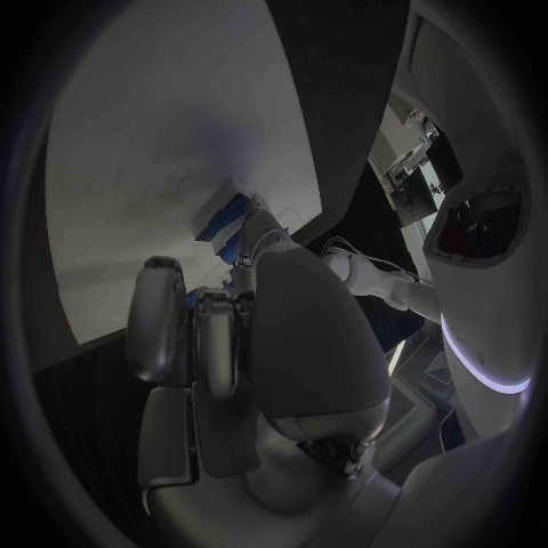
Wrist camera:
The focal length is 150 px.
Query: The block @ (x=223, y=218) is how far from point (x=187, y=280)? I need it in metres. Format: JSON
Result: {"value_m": 0.160}
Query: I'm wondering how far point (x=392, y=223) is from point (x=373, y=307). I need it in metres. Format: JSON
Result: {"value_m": 0.650}
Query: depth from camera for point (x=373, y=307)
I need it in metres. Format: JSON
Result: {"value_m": 1.075}
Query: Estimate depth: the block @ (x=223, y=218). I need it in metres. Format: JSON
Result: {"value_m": 0.136}
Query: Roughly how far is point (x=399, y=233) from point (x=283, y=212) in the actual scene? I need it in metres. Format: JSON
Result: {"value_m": 1.457}
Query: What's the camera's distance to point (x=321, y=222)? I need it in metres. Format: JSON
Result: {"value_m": 0.480}
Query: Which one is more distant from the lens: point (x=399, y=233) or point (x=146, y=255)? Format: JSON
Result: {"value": "point (x=399, y=233)"}
